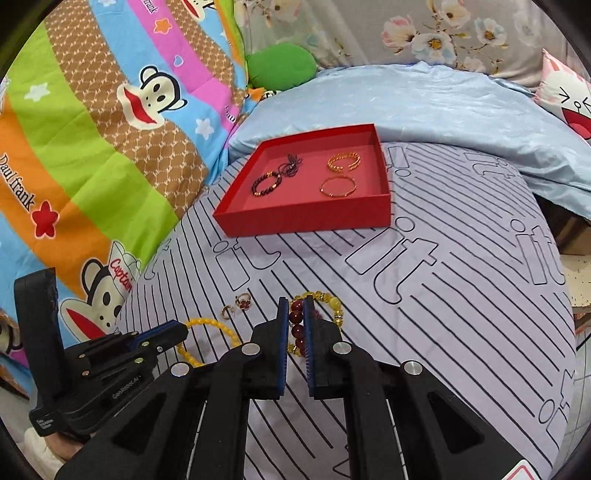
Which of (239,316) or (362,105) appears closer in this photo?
(239,316)

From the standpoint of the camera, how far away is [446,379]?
5.60 inches

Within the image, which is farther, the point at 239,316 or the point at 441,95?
the point at 441,95

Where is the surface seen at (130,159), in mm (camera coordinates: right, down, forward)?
(-343, -184, 353)

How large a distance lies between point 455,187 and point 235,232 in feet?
1.111

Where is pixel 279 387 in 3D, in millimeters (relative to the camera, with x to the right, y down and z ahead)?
(-6, 46, 66)

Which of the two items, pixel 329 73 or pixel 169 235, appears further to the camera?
pixel 329 73

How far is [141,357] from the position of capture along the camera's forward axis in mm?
128

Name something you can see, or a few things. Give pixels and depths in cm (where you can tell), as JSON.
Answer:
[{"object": "cartoon blanket", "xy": [92, 148]}, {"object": "red tray", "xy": [307, 220], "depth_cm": 28.5}, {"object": "striped bed sheet", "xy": [462, 295], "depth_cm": 18.3}, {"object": "dark red bead bracelet", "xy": [298, 327]}]

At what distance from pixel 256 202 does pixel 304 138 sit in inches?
6.90

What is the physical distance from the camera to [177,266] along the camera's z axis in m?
0.340

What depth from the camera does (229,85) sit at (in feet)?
1.854

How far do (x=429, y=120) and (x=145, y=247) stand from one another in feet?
2.104

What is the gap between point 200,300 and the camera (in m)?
0.283

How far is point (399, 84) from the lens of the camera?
583mm

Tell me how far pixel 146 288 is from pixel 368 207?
0.369 meters

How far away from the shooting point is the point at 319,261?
0.266 meters

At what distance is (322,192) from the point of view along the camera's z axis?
0.348 m
